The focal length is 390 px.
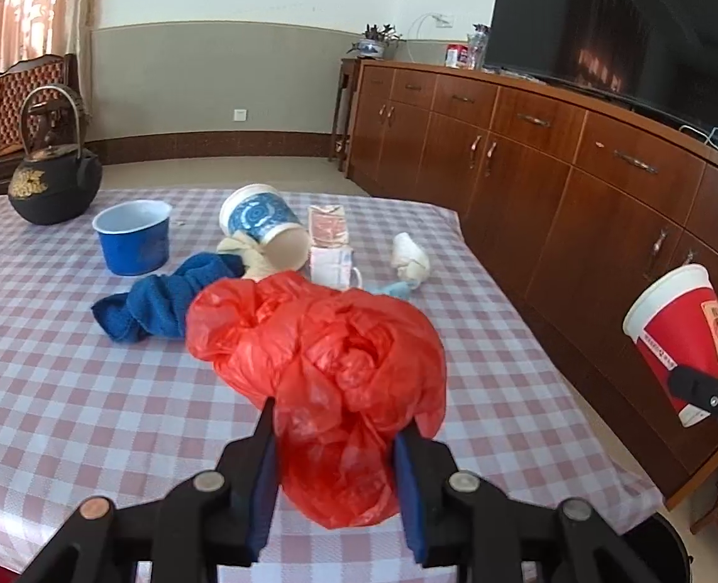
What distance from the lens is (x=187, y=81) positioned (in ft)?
6.800

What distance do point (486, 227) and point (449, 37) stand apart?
1376mm

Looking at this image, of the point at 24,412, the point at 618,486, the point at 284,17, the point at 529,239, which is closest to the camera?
the point at 24,412

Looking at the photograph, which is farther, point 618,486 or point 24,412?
point 618,486

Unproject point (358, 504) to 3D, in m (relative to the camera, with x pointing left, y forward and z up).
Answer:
(0.000, 0.094, -0.058)

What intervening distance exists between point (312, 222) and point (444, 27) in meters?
2.220

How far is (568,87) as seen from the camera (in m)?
1.142

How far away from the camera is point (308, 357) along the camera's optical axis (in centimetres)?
10.1

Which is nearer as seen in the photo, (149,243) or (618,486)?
(618,486)

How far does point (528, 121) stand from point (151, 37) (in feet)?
7.430

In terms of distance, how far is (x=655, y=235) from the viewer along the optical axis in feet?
2.351

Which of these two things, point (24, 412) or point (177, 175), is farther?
point (177, 175)

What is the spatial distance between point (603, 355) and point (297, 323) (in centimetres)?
104.8

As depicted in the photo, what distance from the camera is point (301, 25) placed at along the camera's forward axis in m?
2.139

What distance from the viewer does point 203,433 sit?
0.650 feet

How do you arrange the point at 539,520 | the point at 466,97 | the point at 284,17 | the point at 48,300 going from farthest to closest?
the point at 284,17 → the point at 466,97 → the point at 48,300 → the point at 539,520

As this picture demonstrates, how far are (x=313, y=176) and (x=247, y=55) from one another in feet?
3.215

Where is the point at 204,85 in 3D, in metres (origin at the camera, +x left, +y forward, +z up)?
(0.994, 2.132, 1.378)

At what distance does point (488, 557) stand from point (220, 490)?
0.054 meters

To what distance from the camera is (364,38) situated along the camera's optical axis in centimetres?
216.5

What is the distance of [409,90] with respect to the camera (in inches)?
63.00

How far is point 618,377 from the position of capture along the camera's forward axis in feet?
2.742

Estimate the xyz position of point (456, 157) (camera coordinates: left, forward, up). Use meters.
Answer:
(-0.376, 1.386, 0.516)
